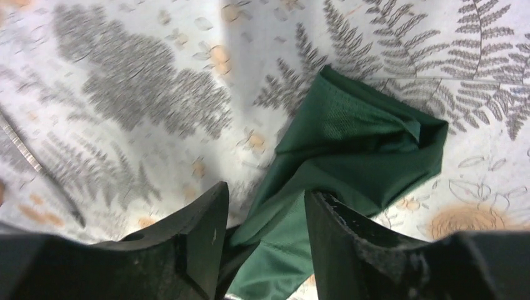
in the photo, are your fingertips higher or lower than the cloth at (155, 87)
Lower.

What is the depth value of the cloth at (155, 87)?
About 18 centimeters.

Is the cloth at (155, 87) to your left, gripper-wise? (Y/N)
Y.

